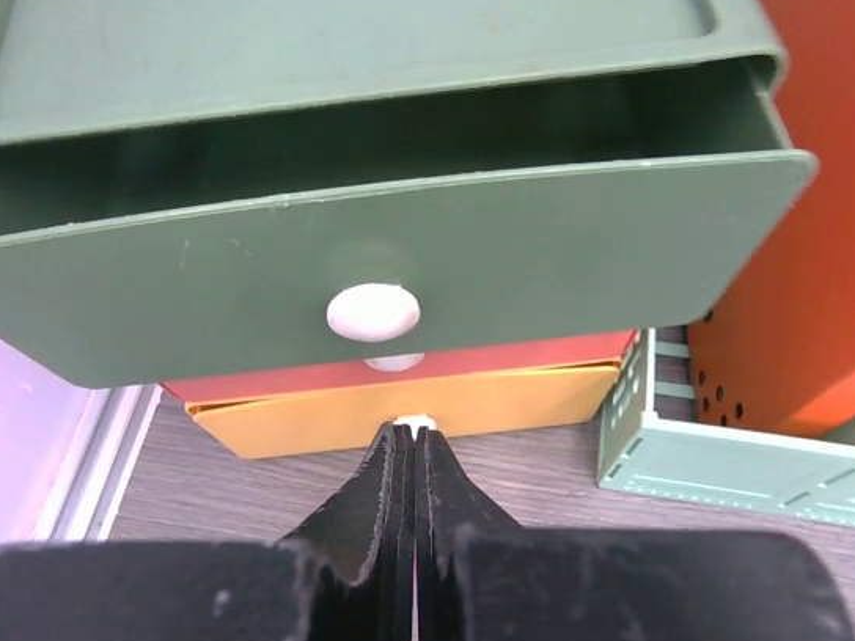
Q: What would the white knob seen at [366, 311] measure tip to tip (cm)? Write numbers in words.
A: two centimetres
